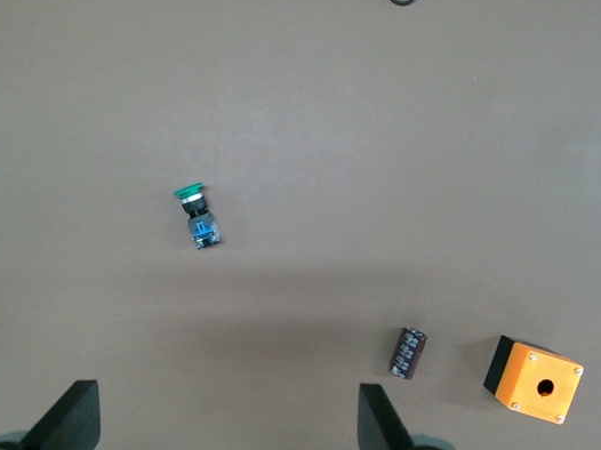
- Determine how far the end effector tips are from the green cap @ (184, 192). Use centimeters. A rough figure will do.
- 41 centimeters
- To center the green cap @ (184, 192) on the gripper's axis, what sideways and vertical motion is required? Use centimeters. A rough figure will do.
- 8 centimeters left, 7 centimeters up
